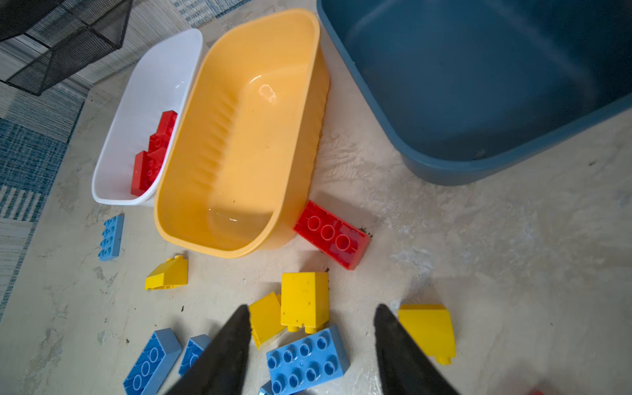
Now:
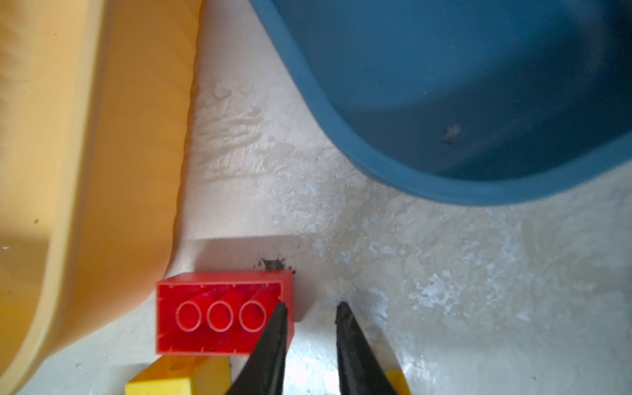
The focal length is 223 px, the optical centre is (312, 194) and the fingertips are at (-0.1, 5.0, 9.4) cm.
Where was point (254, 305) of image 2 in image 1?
[346, 237]
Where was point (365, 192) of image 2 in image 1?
[420, 190]
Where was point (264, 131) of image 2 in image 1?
[357, 155]
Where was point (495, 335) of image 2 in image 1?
[516, 288]
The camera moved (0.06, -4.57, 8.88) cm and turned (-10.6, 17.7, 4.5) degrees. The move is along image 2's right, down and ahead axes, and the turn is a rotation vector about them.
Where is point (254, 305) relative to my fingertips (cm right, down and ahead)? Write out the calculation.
Same point in image 1: (346, 237)
Lens distortion: small
With the camera's turn undone = (346, 237) rotated by (10.6, -17.7, -4.5) degrees = (278, 195)
Parallax in y = 195 - 305 = -110 px
Pixels from centre = 195 - 194 = 1 px
Depth = (focal length · move down - pixels from centre · move ahead) / parallax = (223 · (-4.57) - 1 · 8.88) / (-110) = (-1019.11 - 8.88) / (-110) = -1027.99 / (-110) = 9.3 cm
Right of the camera ≈ -2.5 cm
Down from the camera ≈ 4.4 cm
From the fingertips = (right, down, depth) - fingertips = (-2.5, 4.4, 9.3) - (-0.1, 5.0, 9.4) = (-2.4, -0.6, -0.1) cm
Would closing now pinch that exact spot? maybe
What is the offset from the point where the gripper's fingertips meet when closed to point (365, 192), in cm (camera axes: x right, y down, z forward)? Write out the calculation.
Same point in image 1: (420, 190)
Lens distortion: small
With the camera's turn undone = (420, 190) rotated by (10.6, -17.7, -4.5) degrees = (343, 145)
Parallax in y = 145 - 192 = -47 px
Pixels from centre = 145 - 194 = -49 px
Depth = (focal length · move down - pixels from centre · move ahead) / parallax = (223 · (-4.57) - (-49) · 8.88) / (-47) = (-1019.11 - (-435.12)) / (-47) = -583.99 / (-47) = 12.4 cm
Right of the camera = (x - centre x) · depth / focal length = (365 - 312) · 12.4 / 223 = 2.9 cm
Down from the camera = (y - centre y) · depth / focal length = (192 - 194) · 12.4 / 223 = -0.1 cm
From the fingertips = (right, down, depth) - fingertips = (2.9, -0.1, 12.4) - (-0.1, 5.0, 9.4) = (3.0, -5.1, 3.0) cm
Would closing now pinch that exact spot? no
